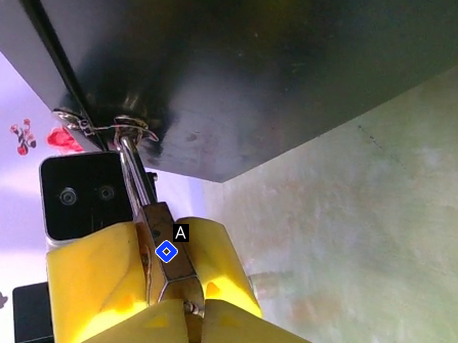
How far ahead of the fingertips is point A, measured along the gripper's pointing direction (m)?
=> 0.008m
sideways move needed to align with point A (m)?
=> 0.007m left
